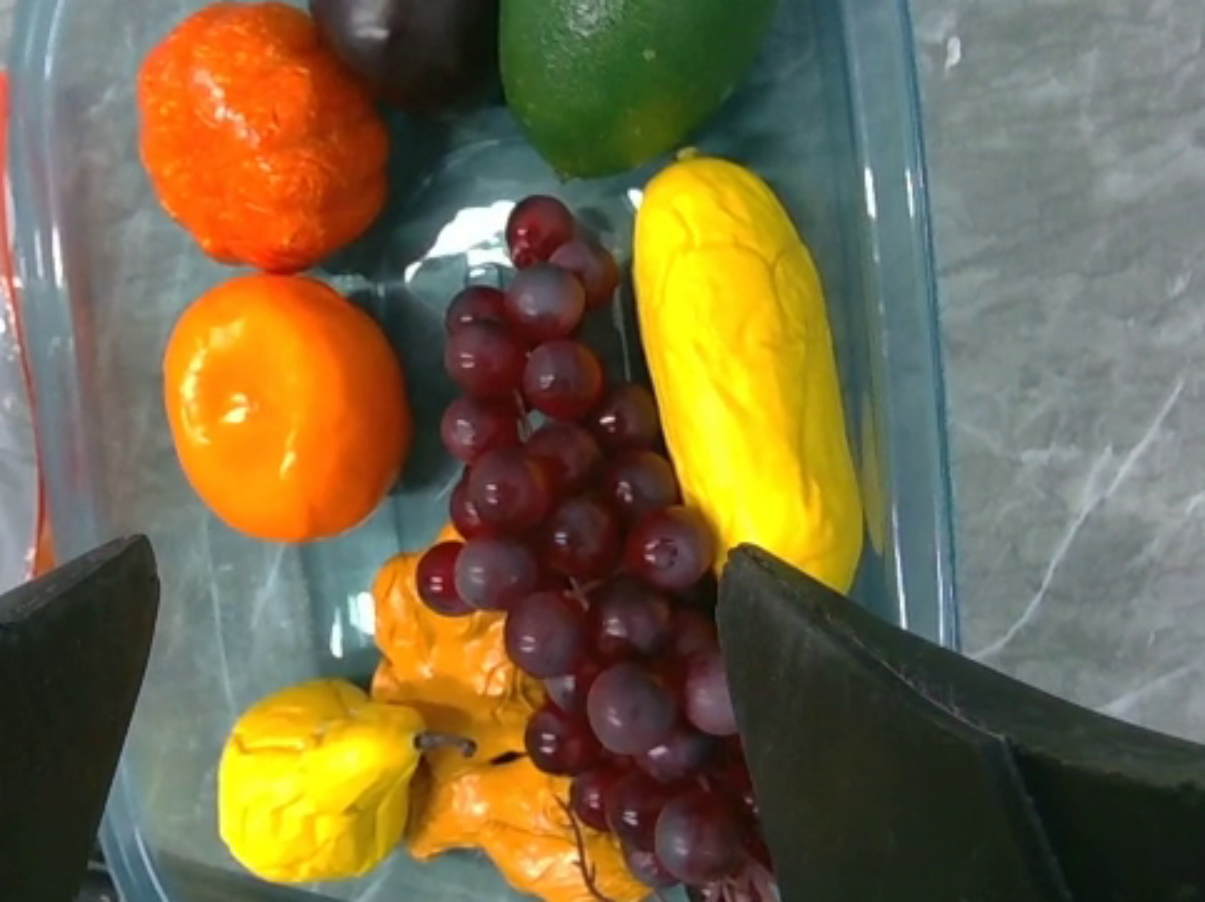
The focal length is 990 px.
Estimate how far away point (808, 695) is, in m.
0.11
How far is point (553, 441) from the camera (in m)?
0.25
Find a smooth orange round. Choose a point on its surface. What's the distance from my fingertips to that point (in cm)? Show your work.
Where the fingertips would meet: pixel (429, 564), depth ≈ 14.9 cm
Smooth orange round: pixel (281, 378), depth ≈ 28.2 cm
Forward = object depth − fingertip depth = 28.2 − 14.9 = 13.3 cm
Right of the fingertips ≈ -4.7 cm
Down from the fingertips ≈ -3.7 cm
Straight-line distance = √(forward² + right² + down²) = √(13.3² + (-4.7)² + (-3.7)²) = 14.6 cm
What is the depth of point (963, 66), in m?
0.25
